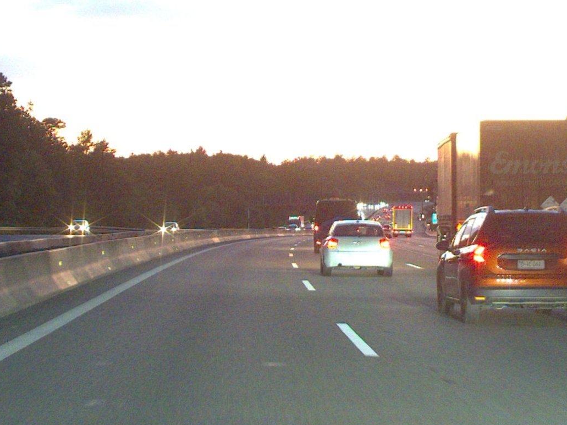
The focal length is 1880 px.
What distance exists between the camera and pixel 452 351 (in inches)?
868

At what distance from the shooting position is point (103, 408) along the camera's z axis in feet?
49.1

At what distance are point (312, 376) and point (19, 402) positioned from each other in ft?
12.6

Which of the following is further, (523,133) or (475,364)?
(523,133)

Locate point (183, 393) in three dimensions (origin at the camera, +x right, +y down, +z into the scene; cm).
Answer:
(-87, 158, 1647)

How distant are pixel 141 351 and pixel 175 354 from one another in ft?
1.58

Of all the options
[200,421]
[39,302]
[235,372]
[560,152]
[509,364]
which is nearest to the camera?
[200,421]

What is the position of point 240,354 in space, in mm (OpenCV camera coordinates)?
(-487, 1601, 21304)

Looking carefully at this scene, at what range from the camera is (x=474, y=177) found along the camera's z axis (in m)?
54.9

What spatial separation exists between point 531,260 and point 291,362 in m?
5.38

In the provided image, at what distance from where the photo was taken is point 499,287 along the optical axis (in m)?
24.9

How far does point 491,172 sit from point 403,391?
3308 centimetres

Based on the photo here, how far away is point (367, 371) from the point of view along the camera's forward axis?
18968 millimetres

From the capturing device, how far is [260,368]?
1935cm

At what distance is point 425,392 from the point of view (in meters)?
16.7

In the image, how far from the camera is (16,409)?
14907mm

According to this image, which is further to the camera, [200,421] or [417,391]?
[417,391]

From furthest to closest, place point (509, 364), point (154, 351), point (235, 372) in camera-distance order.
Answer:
point (154, 351), point (509, 364), point (235, 372)

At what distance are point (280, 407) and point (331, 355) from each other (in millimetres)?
5867

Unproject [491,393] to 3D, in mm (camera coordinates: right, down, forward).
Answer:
(1861, 1603, 16836)

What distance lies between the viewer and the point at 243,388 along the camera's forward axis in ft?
55.6

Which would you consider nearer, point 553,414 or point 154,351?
point 553,414

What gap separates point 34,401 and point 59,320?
40.3 ft
